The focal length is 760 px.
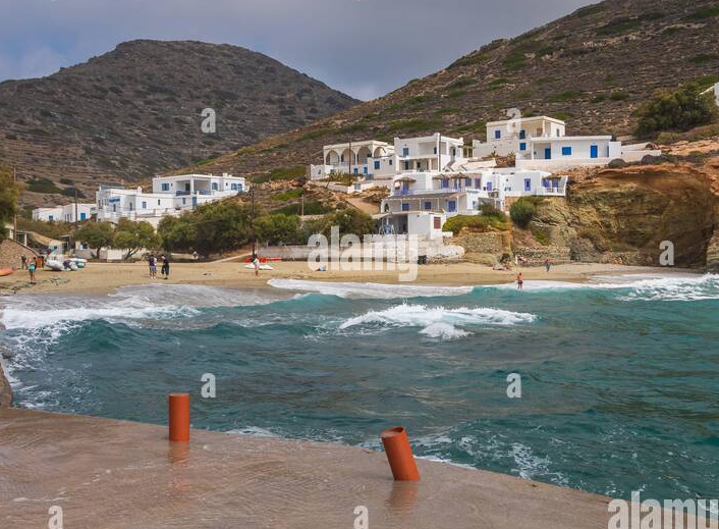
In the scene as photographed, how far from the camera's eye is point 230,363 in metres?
20.1

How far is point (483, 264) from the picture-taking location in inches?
2217

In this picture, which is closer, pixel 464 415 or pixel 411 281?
pixel 464 415

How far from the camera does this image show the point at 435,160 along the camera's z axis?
79860 mm

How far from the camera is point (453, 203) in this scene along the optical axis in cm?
6581

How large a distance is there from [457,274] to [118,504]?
44418 mm

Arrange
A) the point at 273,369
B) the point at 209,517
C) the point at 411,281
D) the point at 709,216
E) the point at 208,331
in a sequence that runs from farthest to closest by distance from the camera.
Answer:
1. the point at 709,216
2. the point at 411,281
3. the point at 208,331
4. the point at 273,369
5. the point at 209,517

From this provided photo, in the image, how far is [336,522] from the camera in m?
6.82

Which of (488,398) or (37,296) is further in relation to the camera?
(37,296)

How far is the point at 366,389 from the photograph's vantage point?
644 inches

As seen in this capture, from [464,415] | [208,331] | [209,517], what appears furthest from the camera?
[208,331]

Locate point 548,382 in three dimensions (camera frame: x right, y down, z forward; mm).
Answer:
(4302, 2704, 17087)

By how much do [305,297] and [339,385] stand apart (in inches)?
912

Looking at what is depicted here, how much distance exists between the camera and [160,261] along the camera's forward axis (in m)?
65.3

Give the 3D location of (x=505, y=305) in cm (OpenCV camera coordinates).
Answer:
(666, 189, 3436)

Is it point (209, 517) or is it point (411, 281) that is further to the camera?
point (411, 281)

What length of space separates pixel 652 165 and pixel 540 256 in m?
10.9

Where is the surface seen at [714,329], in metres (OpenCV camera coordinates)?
(12.42, 2.30, 26.34)

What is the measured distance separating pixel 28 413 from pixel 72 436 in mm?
2126

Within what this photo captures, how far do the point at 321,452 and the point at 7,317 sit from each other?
22.2 metres

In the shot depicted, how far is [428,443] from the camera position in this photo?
11790 millimetres

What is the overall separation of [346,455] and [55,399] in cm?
796

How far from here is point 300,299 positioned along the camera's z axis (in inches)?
1535
